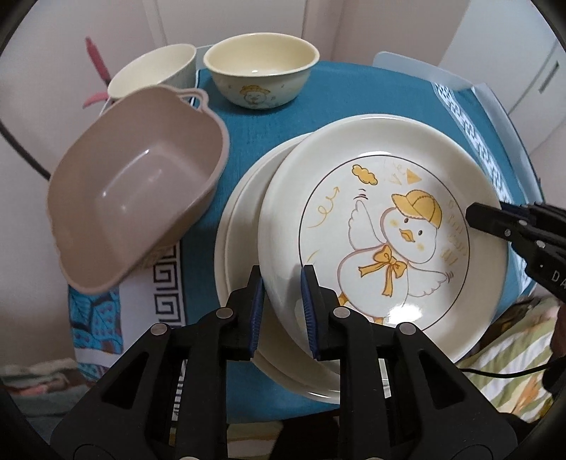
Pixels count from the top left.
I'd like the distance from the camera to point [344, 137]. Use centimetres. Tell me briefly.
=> The estimated depth of point [344, 137] from the camera is 14.1 cm.
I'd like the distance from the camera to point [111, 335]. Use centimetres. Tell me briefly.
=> The estimated depth of point [111, 335] from the camera is 12.2 cm.
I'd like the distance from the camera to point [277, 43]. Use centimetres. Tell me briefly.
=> The estimated depth of point [277, 43] from the camera is 19.4 cm.
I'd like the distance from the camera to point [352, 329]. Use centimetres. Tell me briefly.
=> The estimated depth of point [352, 329] from the camera is 6.7 cm.
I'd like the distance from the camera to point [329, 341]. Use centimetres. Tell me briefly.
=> The estimated depth of point [329, 341] from the camera is 6.7 cm.
